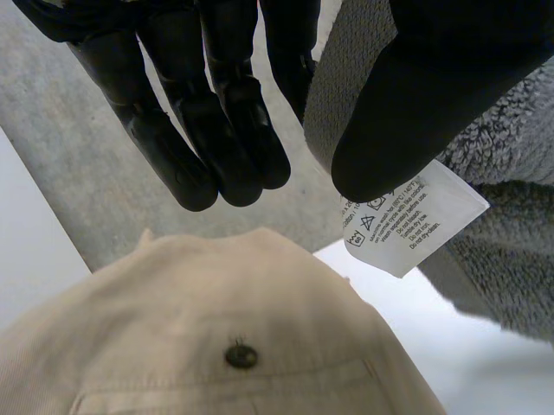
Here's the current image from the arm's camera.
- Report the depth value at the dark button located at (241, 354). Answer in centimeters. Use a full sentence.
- From where the picture was taken, the dark button located at (241, 354) is about 16.7 cm away.
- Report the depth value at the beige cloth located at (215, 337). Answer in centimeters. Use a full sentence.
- From where the picture was taken, the beige cloth located at (215, 337) is about 17.9 cm away.
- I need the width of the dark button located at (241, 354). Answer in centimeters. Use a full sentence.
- From the image, the width of the dark button located at (241, 354) is estimated at 1.5 cm.
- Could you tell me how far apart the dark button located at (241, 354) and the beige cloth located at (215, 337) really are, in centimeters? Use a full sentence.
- The vector from the dark button located at (241, 354) to the beige cloth located at (215, 337) has a length of 1.9 cm.
